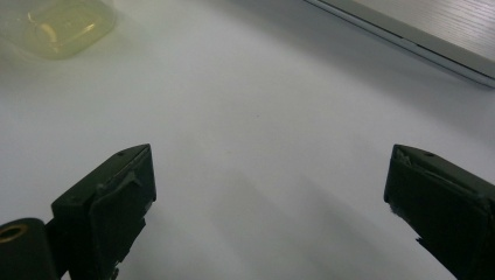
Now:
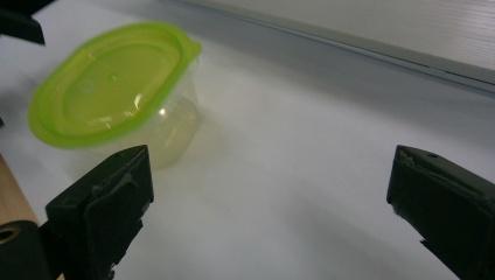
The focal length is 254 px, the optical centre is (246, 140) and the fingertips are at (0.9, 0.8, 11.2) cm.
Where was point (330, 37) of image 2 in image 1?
out of view
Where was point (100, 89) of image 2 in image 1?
out of view
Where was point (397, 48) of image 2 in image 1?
[376, 13]
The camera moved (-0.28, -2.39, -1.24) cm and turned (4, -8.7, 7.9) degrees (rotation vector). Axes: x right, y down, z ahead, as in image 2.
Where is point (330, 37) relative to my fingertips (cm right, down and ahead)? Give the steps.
Same point in image 1: out of view, so can't triangulate
Depth by eye ≈ 20.3 cm
Right of the camera = (x − centre x) × depth / focal length = (330 − 246) × 20.3 / 254 = 6.7 cm
Down from the camera = (y − centre y) × depth / focal length = (37 − 140) × 20.3 / 254 = -8.2 cm
From the fingertips = (right, down, depth) − fingertips = (6.7, -8.2, 20.3) − (0.9, 0.8, 11.2) = (5.8, -9.0, 9.1) cm
Between the fingers? no
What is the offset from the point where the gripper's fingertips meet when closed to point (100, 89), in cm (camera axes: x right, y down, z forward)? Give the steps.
Same point in image 1: out of view, so can't triangulate
Depth by eye ≈ 16.5 cm
Right of the camera = (x − centre x) × depth / focal length = (100 − 246) × 16.5 / 254 = -9.5 cm
Down from the camera = (y − centre y) × depth / focal length = (89 − 140) × 16.5 / 254 = -3.3 cm
From the fingertips = (right, down, depth) − fingertips = (-9.5, -3.3, 16.5) − (0.9, 0.8, 11.2) = (-10.4, -4.1, 5.3) cm
Between the fingers? no
